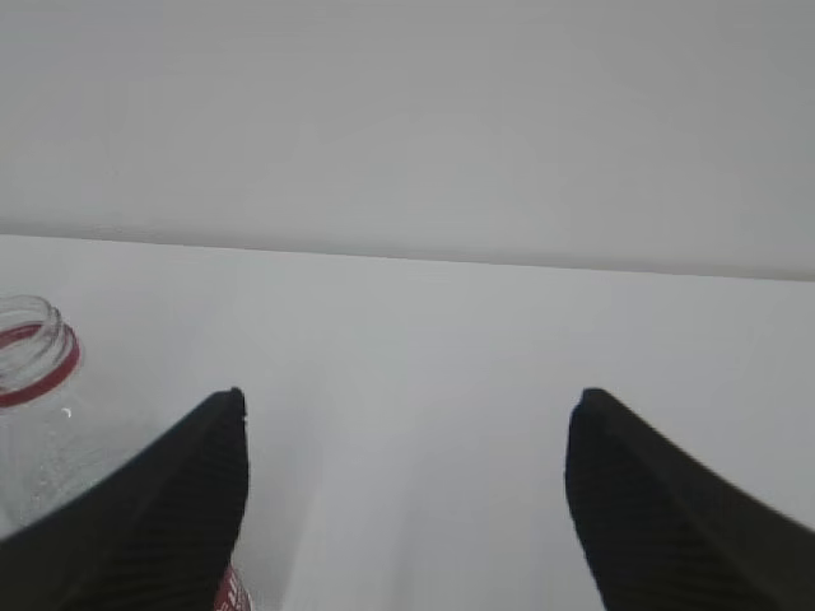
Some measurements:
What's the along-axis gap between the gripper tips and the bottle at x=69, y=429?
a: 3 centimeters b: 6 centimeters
b

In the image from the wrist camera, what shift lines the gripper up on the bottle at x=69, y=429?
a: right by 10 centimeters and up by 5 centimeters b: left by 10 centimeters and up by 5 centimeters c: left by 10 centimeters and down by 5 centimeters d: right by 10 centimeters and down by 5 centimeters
c

